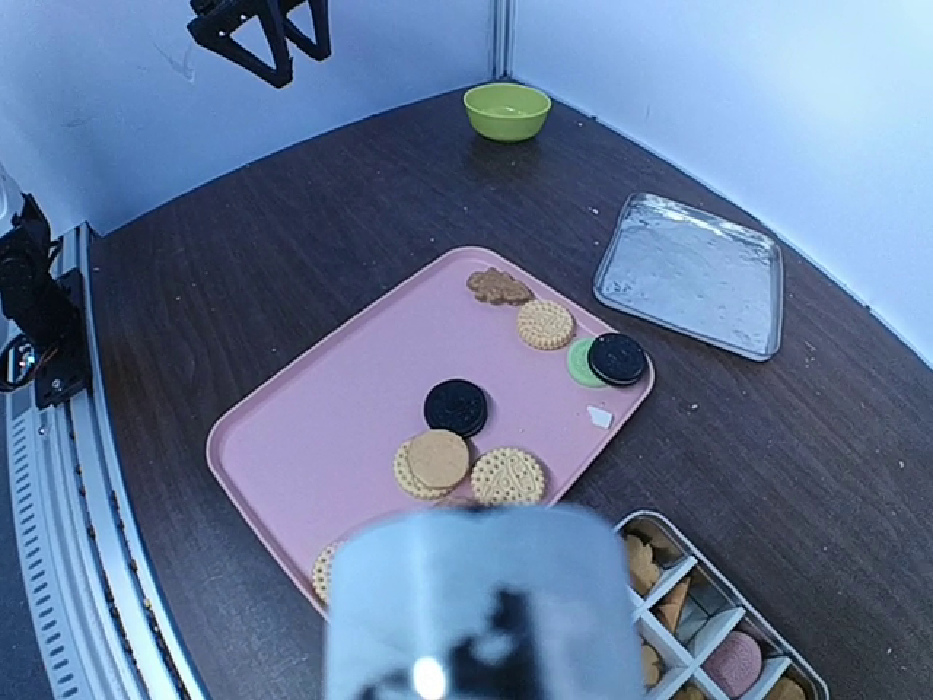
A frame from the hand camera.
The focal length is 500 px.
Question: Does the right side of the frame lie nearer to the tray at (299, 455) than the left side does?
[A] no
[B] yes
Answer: [A] no

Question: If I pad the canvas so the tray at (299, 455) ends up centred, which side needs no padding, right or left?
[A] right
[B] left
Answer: [A] right

